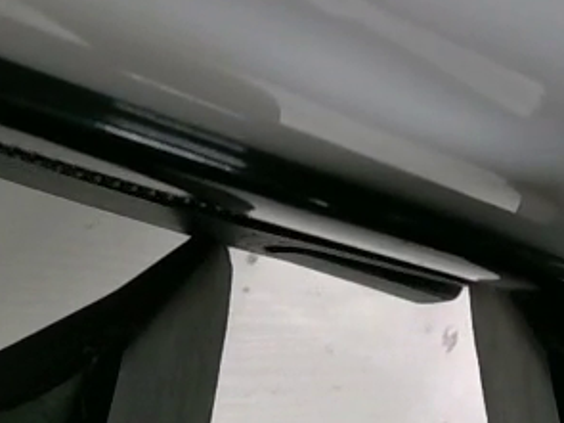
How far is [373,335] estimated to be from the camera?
0.23 meters

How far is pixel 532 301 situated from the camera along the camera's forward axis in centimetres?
10.0

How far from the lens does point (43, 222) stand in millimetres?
189

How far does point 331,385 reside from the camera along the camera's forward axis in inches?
8.92

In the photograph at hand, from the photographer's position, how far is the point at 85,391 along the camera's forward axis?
80 millimetres

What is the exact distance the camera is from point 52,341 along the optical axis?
94mm

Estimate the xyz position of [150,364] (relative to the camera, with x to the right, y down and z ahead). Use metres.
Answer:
(-0.017, 0.019, 0.100)

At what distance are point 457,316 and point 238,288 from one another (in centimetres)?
8.4

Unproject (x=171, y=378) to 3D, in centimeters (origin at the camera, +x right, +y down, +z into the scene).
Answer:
(-1.5, 2.3, 10.9)

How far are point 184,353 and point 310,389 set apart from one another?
0.371ft

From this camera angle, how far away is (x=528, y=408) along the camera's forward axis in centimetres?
9.0

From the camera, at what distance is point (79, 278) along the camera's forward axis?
192 millimetres

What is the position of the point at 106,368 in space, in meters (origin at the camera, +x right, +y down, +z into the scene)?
(-0.019, 0.017, 0.086)

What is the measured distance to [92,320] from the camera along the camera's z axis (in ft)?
0.33
